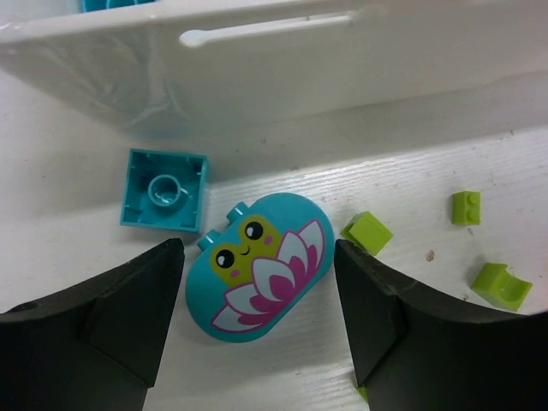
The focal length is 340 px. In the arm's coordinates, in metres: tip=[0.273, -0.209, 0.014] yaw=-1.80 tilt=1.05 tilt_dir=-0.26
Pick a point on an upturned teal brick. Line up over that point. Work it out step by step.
Upturned teal brick: at (163, 190)
Spot straight below the gripper: (263, 246)
Offset right in the picture ≈ -0.041 m
Offset up in the picture ≈ 0.022 m
Picture right, in the arm's axes = (cos(yaw), sin(yaw)) = (cos(-1.80), sin(-1.80)) = (-0.227, -0.974)
Picture up, in the arm's axes = (-sin(yaw), cos(yaw)) = (0.974, -0.227)
Move = offset right × picture right + offset up × picture up = -0.041 × (-0.227, -0.974) + 0.022 × (0.974, -0.227) = (0.031, 0.035) m
Target = tip + move = (0.273, -0.209) + (0.031, 0.035) = (0.304, -0.174) m
Length of the move = √(0.031² + 0.035²) = 0.047 m
Already lined up (within 0.02 m)? 0.047 ≥ 0.02, so no
